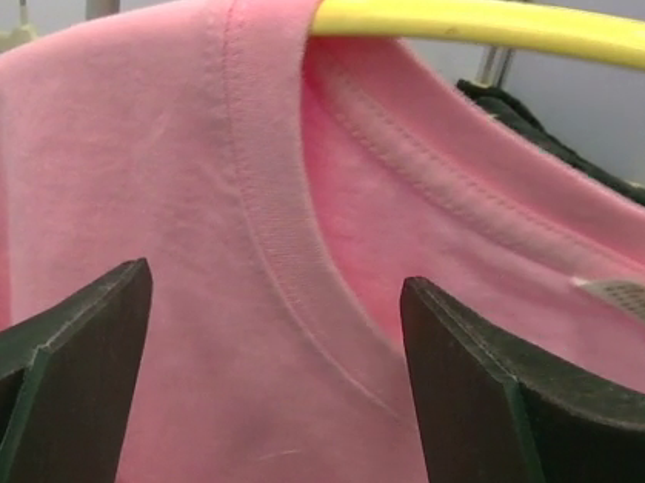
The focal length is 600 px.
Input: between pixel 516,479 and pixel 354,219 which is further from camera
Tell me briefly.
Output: Pixel 354,219, I'd say.
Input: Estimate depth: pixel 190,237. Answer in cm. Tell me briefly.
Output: Maybe 14.9 cm.
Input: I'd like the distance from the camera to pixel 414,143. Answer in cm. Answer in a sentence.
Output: It's about 13.6 cm away.
